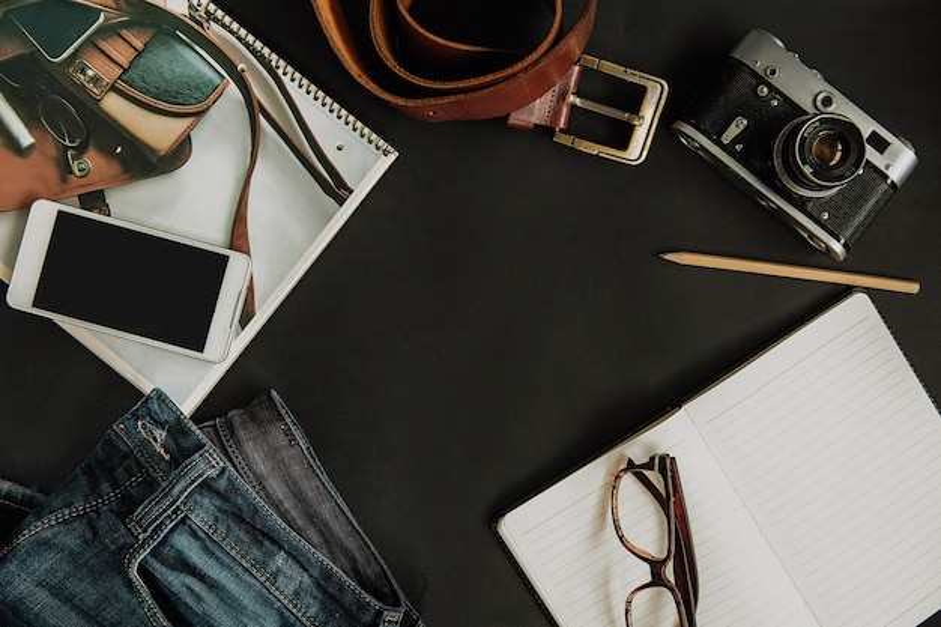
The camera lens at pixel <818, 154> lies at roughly 0.779 meters from the camera.
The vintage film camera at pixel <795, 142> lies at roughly 0.765 meters from the camera.
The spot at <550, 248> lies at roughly 0.820 meters from the camera.
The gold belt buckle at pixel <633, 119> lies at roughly 0.802 meters from the camera.
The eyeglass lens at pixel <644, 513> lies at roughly 0.819 meters from the camera.
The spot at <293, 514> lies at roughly 0.813 meters from the camera.
